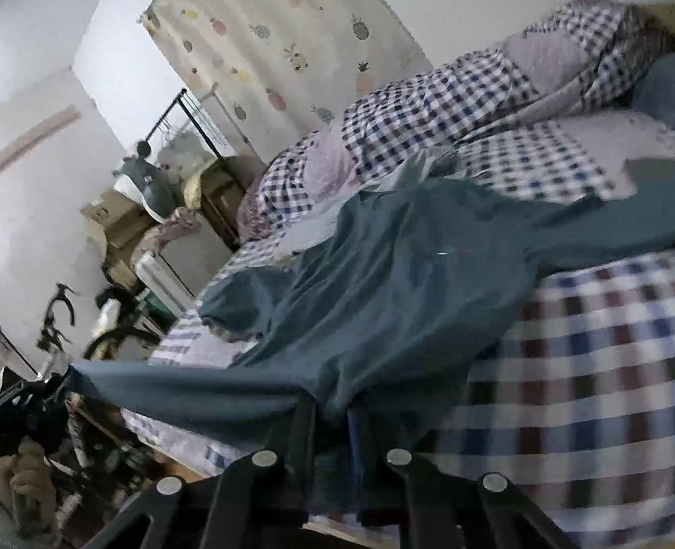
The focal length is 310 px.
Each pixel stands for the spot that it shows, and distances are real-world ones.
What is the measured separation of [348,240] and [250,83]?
1.425m

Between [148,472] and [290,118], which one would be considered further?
[290,118]

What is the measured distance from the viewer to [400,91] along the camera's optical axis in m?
1.011

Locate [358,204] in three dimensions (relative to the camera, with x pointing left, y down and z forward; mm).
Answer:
(-45, -154, 678)

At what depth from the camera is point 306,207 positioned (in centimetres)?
120.4

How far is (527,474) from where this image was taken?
7.01 inches

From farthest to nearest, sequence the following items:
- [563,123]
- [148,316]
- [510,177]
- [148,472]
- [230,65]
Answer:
[148,316] > [230,65] > [148,472] > [563,123] > [510,177]

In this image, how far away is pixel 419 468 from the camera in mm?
68

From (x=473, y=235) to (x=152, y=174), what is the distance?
1884 mm

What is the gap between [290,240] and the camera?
3.436 ft

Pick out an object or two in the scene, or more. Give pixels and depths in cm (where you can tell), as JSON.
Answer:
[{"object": "pineapple-print curtain", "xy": [274, 39]}, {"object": "bicycle", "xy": [71, 308]}, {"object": "clothes rack", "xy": [198, 122], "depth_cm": 173.8}]

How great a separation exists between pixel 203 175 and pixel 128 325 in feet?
3.198

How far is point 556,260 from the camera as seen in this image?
1.096 feet

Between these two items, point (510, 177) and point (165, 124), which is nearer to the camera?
point (510, 177)

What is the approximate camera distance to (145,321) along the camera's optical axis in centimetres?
165.2

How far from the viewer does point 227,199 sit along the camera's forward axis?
5.638ft

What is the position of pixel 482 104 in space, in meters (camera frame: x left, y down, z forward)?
(-0.418, -0.511, 0.754)

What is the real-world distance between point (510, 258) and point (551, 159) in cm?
37.8
